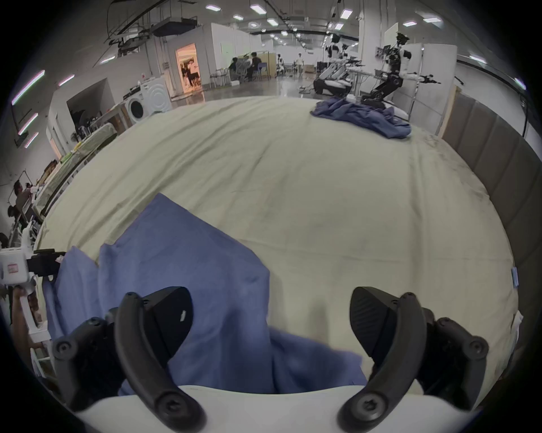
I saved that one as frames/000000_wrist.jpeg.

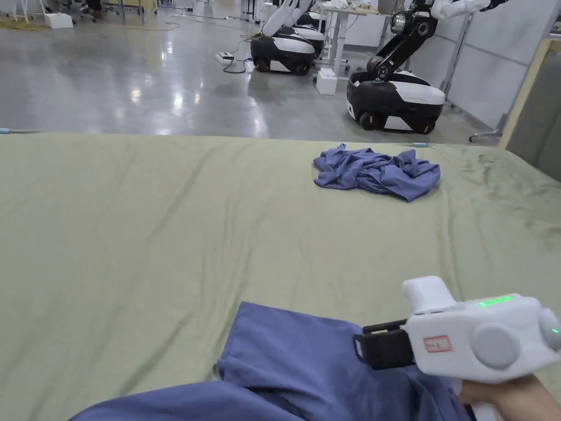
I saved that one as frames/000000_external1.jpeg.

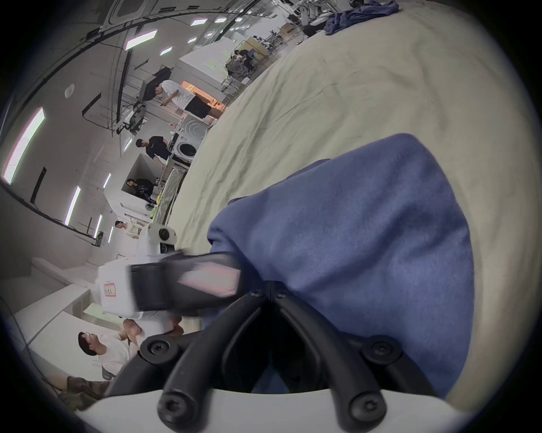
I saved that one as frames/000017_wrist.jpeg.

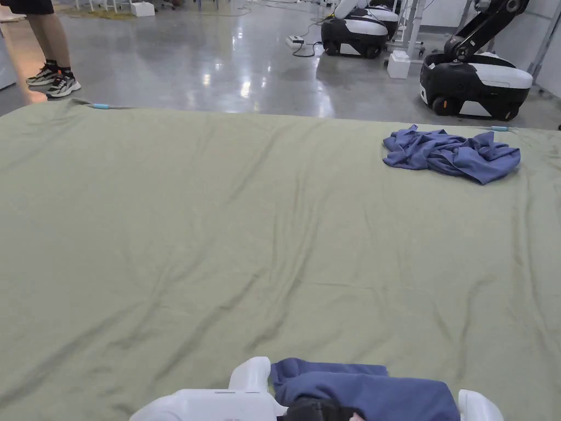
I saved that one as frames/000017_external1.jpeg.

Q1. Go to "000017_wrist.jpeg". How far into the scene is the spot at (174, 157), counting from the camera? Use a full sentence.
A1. The estimated depth of the spot at (174, 157) from the camera is 2748 mm.

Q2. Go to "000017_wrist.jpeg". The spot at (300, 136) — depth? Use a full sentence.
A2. The spot at (300, 136) appears at a camera distance of 179 mm.

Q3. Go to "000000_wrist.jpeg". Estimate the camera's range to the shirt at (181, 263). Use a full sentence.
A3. The camera sees the shirt at (181, 263) at a depth of 148 mm.

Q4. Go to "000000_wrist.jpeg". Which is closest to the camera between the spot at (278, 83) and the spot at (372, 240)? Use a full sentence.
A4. Of the spot at (278, 83) and the spot at (372, 240), the lower depth value goes to the spot at (372, 240).

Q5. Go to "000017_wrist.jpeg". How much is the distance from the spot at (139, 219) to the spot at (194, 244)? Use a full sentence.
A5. The distance separating the spot at (139, 219) and the spot at (194, 244) is roughly 6848 mm.

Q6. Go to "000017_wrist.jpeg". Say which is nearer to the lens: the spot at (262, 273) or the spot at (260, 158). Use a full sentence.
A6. Depth-wise, of the spot at (262, 273) and the spot at (260, 158), the nearer is the spot at (262, 273).

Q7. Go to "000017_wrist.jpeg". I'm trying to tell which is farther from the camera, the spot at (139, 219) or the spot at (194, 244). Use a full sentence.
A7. Between the spot at (139, 219) and the spot at (194, 244), the object deeper in the scene is the spot at (139, 219).

